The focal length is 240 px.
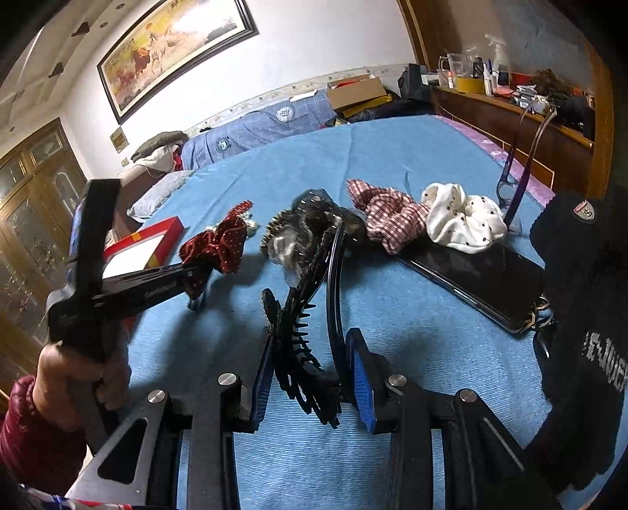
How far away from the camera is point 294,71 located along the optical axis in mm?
1395

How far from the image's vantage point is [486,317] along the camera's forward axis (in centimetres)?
14.3

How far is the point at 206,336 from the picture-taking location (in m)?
0.213

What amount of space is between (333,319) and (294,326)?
2.0 cm

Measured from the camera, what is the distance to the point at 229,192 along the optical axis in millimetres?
480

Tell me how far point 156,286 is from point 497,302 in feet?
0.817

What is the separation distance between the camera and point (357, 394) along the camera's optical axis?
82 mm

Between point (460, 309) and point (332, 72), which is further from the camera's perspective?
point (332, 72)

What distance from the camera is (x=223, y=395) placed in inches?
2.63

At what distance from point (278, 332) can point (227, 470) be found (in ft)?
0.237

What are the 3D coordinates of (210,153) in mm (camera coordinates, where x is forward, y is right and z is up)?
(1706, -811, 967)

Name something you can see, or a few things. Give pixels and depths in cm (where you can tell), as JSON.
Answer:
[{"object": "black comb hair clip", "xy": [310, 306]}, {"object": "white dotted scrunchie", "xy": [459, 220], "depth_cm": 17.2}, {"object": "checked scrunchie", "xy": [389, 220], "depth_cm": 19.1}, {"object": "black cap", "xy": [581, 314]}, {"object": "black phone", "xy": [479, 279], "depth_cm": 15.5}]

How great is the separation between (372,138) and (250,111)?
5.602 feet

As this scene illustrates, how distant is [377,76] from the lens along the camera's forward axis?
1.313 meters

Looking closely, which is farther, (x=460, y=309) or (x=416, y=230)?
(x=416, y=230)

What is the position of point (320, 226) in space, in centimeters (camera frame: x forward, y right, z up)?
(19.6, 1.0, 3.6)

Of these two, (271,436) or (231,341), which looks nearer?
(271,436)

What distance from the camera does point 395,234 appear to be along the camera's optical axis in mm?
186
